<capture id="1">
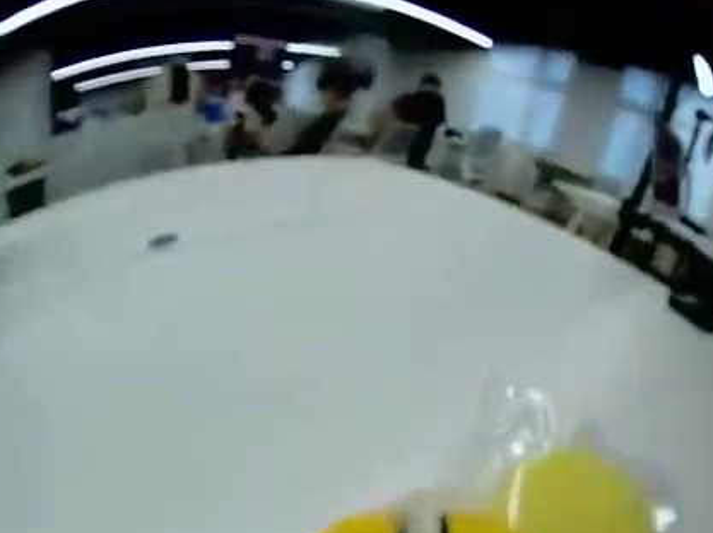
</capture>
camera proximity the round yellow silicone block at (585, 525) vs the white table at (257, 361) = the round yellow silicone block
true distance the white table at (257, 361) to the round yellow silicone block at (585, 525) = 19.3cm
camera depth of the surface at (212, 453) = 14.7cm
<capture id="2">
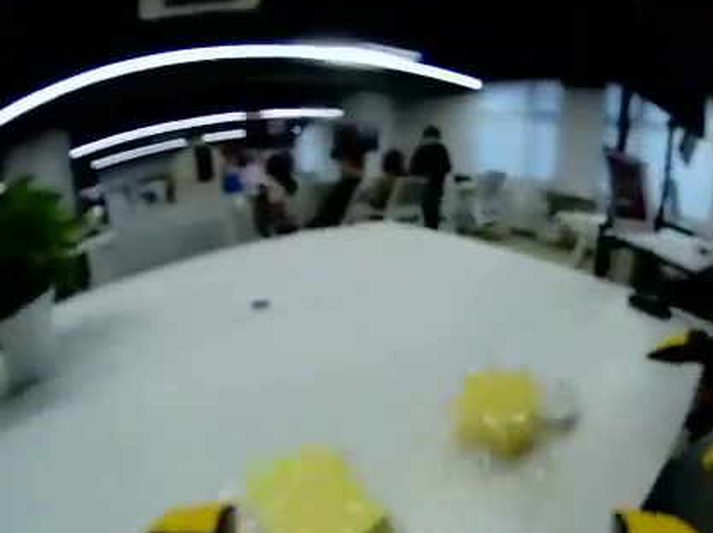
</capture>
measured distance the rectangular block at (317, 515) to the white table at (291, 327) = 35.5cm
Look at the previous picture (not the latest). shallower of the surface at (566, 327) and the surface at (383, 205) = the surface at (566, 327)
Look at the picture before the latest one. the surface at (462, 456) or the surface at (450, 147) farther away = the surface at (450, 147)
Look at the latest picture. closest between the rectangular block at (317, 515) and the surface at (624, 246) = the rectangular block at (317, 515)
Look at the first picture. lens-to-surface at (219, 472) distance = 13.7cm
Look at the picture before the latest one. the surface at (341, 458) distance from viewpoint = 15.1cm
